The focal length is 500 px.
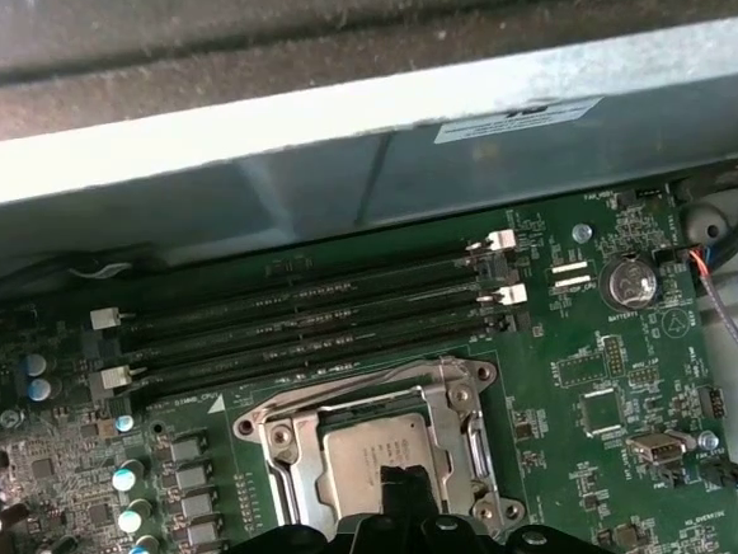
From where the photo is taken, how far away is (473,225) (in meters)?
0.20

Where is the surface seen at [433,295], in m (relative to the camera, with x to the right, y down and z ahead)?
(0.025, 0.007, 0.195)

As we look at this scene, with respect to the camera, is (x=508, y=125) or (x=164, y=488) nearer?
(x=508, y=125)

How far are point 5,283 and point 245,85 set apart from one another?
0.14 meters

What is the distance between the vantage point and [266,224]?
158mm

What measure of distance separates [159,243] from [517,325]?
0.439ft

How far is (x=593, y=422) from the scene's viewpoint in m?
0.20

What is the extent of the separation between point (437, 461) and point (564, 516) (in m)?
0.06

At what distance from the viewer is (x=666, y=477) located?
196 millimetres

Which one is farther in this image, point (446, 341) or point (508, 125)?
point (446, 341)

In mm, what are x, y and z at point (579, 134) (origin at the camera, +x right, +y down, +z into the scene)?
(48, -33, 115)

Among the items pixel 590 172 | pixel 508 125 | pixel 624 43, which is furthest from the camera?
pixel 590 172

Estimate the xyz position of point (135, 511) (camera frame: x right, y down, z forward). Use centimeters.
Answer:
(-8.4, 8.4, 17.8)

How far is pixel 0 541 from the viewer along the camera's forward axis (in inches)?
6.91

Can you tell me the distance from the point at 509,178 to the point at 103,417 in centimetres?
16.8

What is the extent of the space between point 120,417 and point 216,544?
0.06m

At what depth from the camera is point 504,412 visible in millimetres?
197

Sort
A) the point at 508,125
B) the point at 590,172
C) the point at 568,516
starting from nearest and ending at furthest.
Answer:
the point at 508,125 → the point at 590,172 → the point at 568,516

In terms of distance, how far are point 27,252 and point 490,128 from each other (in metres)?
0.13

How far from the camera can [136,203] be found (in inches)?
4.37

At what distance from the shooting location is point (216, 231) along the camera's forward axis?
0.524 feet

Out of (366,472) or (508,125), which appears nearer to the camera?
(508,125)

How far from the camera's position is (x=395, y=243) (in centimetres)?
19.7
